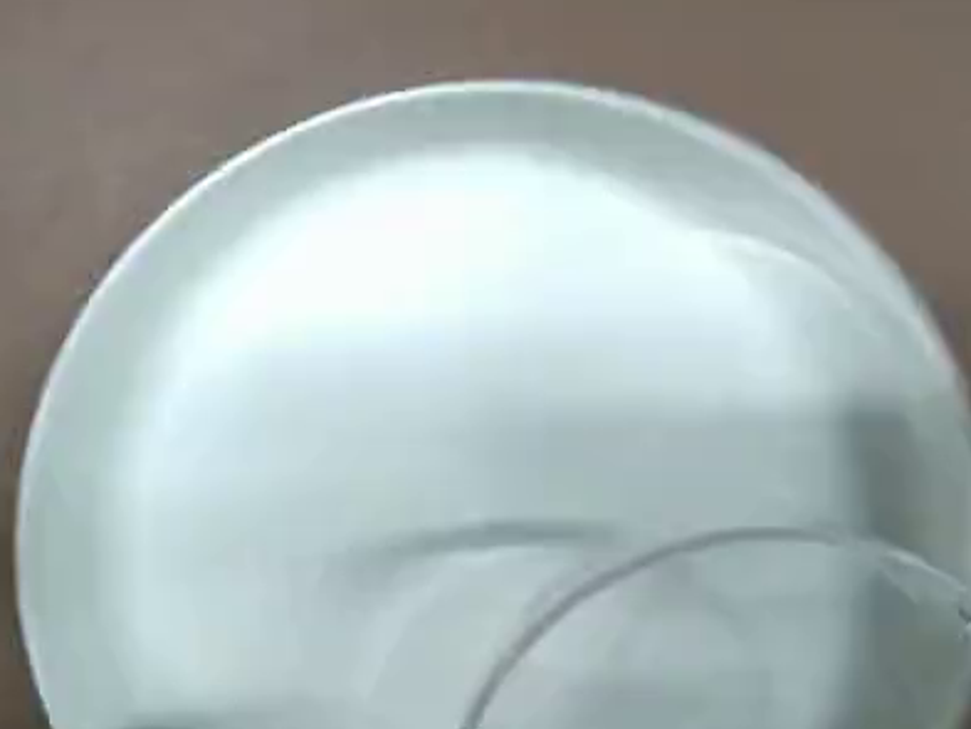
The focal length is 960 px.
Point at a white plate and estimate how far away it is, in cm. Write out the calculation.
Position in the image: (468, 342)
Edge pixels: (21, 609), (888, 260)
Size in the image = √((888 − 21)² + (609 − 260)²) = 935 px
Actual size ≈ 17.4 cm
Depth = focal length × actual size ÷ size in the image = 960 × 17.4 ÷ 935 = 17.9 cm
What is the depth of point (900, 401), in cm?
18.0
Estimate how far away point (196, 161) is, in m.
0.184
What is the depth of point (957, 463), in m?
0.179
